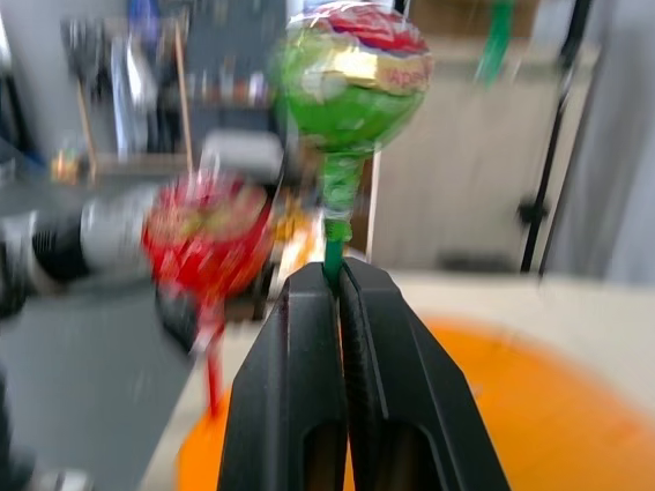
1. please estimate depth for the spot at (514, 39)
The spot at (514, 39) sits about 0.916 meters away.
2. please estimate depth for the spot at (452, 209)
The spot at (452, 209) sits about 1.038 meters away.
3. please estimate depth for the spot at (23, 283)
The spot at (23, 283) sits about 0.330 meters away.
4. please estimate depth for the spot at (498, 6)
The spot at (498, 6) sits about 0.896 meters away.
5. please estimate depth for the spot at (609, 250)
The spot at (609, 250) sits about 1.142 meters away.
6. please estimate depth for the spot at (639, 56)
The spot at (639, 56) sits about 0.940 meters away.
